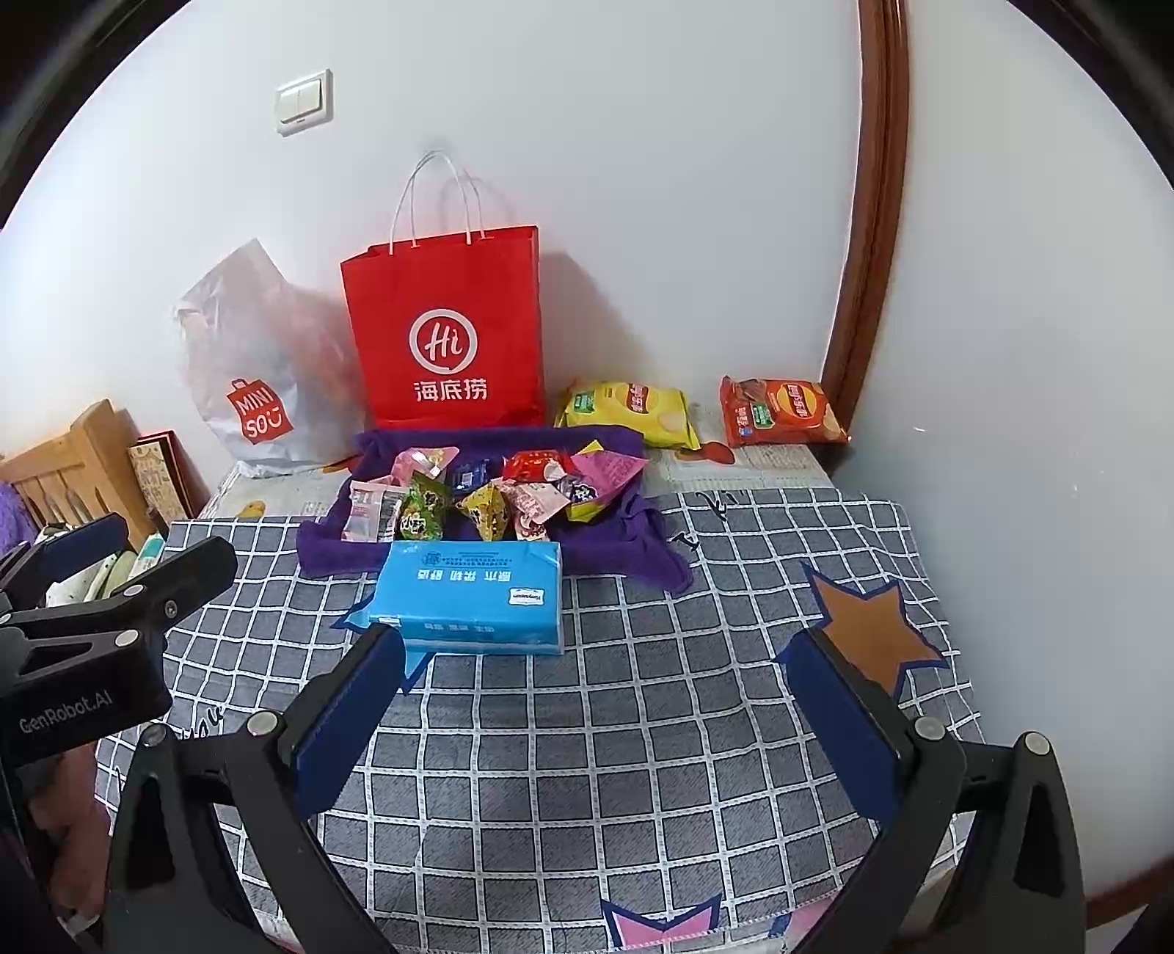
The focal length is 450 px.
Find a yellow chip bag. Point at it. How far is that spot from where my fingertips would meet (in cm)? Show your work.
Where the fingertips would meet: pixel (600, 624), depth ≈ 12.9 cm
Yellow chip bag: pixel (632, 412), depth ≈ 59.4 cm
Forward = object depth − fingertip depth = 59.4 − 12.9 = 46.5 cm
Right of the fingertips ≈ 4.6 cm
Down from the fingertips ≈ -15.3 cm
Straight-line distance = √(forward² + right² + down²) = √(46.5² + 4.6² + (-15.3)²) = 49.2 cm
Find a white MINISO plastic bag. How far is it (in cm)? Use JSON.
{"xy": [250, 375], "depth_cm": 42.4}
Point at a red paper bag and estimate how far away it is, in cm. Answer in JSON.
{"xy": [445, 331], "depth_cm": 48.1}
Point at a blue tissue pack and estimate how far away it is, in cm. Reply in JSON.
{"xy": [470, 602], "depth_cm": 33.3}
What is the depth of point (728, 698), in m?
0.329
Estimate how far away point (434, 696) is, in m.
0.326
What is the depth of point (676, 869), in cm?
22.7
